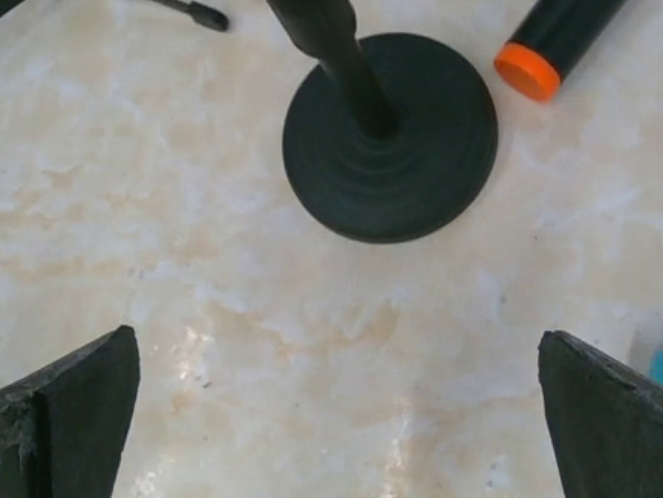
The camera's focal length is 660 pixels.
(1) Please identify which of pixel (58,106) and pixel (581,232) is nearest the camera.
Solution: Pixel (581,232).
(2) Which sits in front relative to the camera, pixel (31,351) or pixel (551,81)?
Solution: Pixel (551,81).
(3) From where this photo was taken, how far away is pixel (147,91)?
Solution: 394mm.
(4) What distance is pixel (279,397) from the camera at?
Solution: 329mm.
